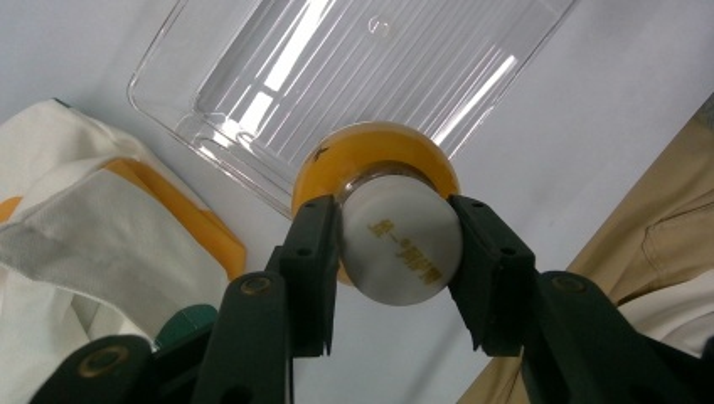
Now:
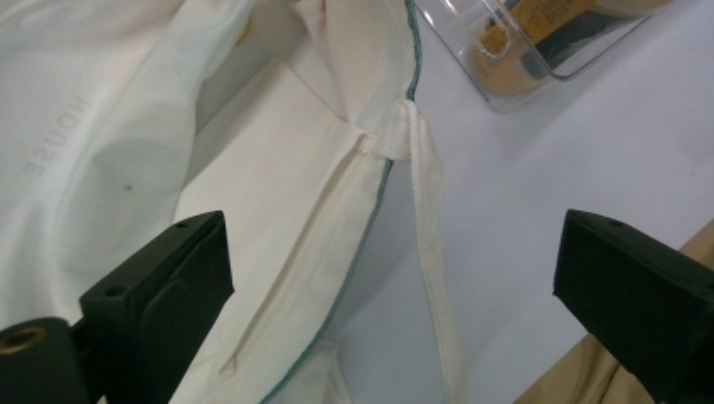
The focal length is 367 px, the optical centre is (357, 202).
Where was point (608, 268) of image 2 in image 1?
on the gripper
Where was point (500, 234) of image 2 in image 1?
[384, 324]
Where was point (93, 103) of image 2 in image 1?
out of view
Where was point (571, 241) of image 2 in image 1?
on the gripper
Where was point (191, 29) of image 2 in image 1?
[22, 310]
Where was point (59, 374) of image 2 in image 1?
on the gripper
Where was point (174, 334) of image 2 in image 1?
on the gripper
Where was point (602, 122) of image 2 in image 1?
hidden
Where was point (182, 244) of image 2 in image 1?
on the gripper
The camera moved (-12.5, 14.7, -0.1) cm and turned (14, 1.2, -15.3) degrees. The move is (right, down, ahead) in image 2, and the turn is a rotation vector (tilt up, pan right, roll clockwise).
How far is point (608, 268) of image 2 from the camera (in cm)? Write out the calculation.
Same point in image 1: it moves with the camera, so can't triangulate
Depth ~ 7.8 cm
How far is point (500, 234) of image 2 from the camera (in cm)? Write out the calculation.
Same point in image 1: (384, 324)
Lens distortion: small
Without the rotation = (384, 324) rotated by (-14, -1.2, 15.3) degrees = (329, 436)
Shift in y = 436 - 234 = 202 px
Pixels from centre = 436 - 202 = 234 px
Depth = (focal length * move down - pixels from centre * move ahead) / shift = (367 * 14.7 - 234 * (-0.1)) / 202 = (5394.9 - (-23.4)) / 202 = 5418.3 / 202 = 26.8 cm
